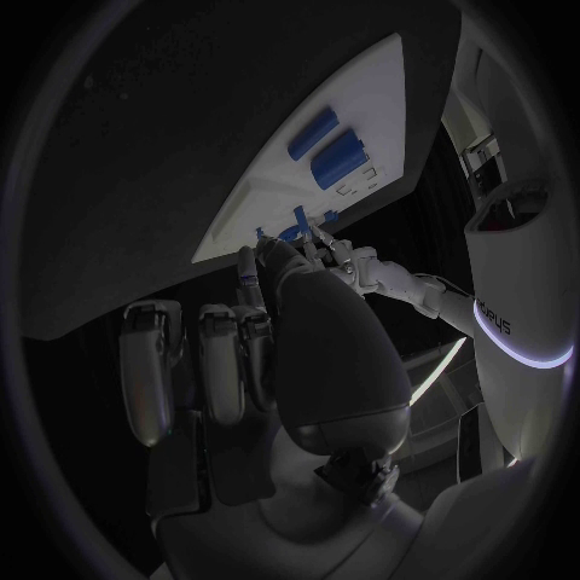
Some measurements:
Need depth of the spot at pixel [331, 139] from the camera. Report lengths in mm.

136 millimetres

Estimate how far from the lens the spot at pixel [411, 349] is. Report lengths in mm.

1285 millimetres

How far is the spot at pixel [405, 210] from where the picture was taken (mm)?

1152 millimetres

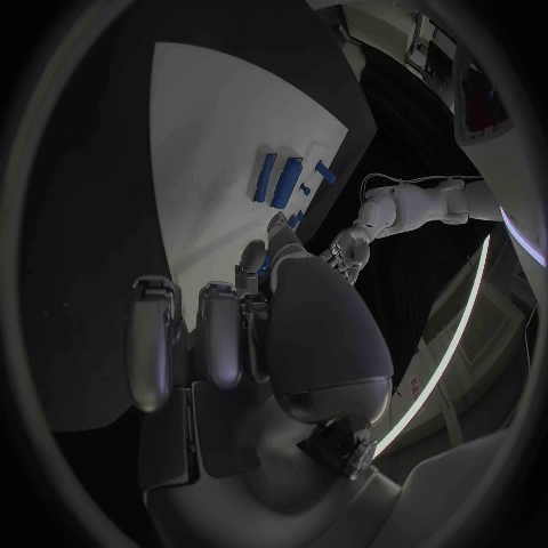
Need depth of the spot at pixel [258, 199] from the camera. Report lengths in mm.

191 millimetres

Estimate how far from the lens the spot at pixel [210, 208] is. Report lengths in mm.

154 millimetres

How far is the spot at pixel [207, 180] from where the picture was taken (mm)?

128 millimetres

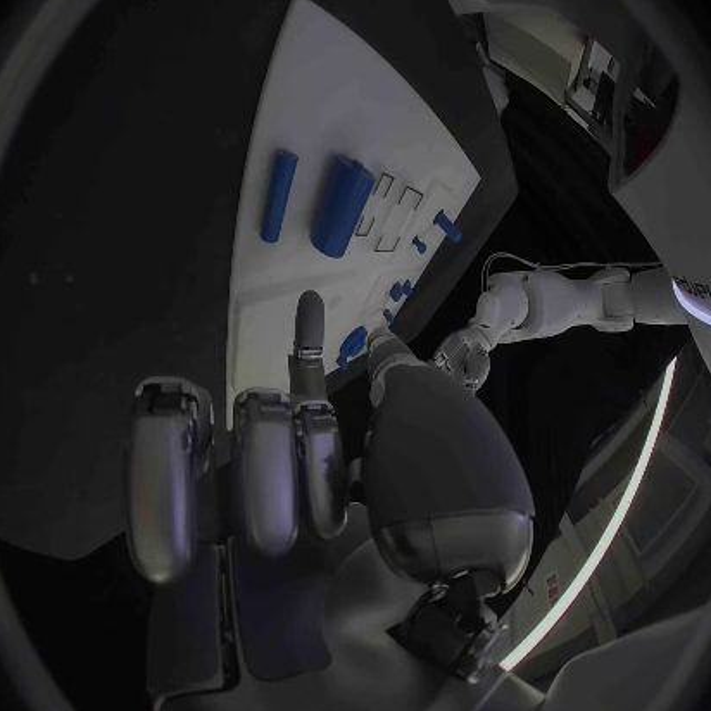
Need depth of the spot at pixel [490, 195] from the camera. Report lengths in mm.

415 millimetres

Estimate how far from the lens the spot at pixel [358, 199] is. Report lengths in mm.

152 millimetres

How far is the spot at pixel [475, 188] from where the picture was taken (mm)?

343 millimetres

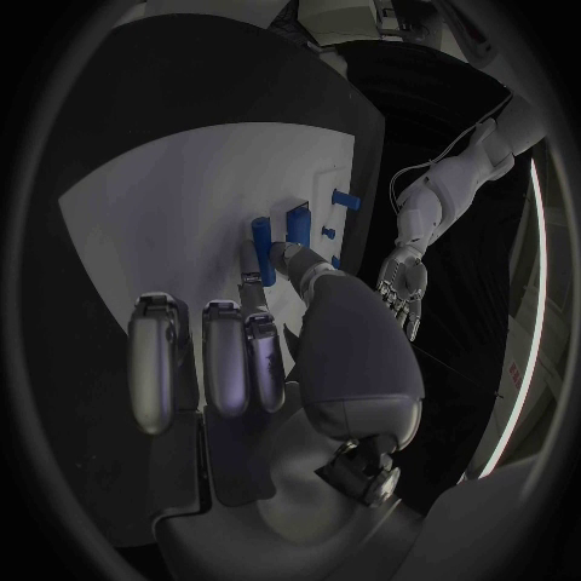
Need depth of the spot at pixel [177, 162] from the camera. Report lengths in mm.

74 millimetres

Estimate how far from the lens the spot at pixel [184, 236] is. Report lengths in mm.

94 millimetres

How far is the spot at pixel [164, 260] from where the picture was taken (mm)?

88 millimetres

